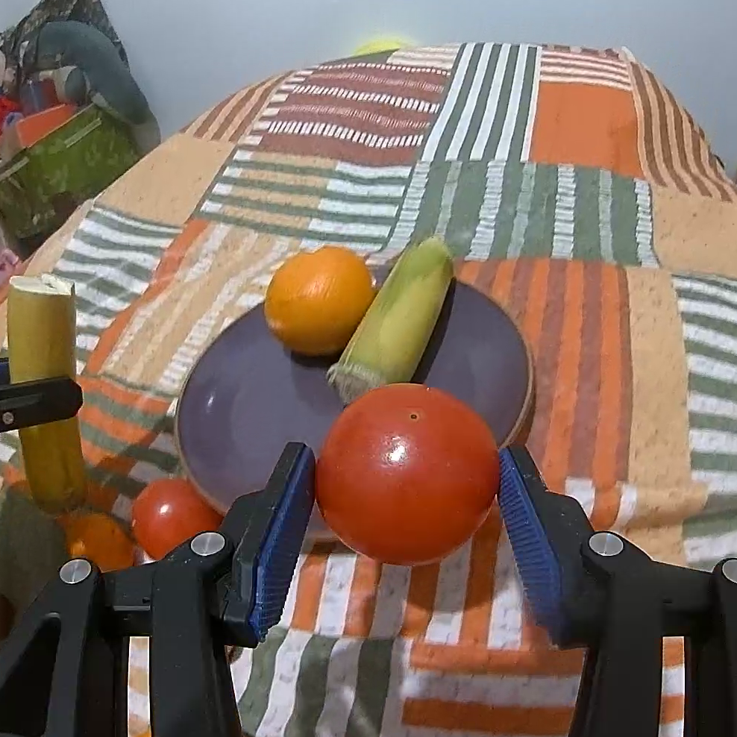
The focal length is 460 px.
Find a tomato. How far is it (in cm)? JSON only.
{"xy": [406, 474], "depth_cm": 10.5}
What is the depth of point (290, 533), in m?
0.090
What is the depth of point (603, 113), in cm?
41.9
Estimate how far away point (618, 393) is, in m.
0.223
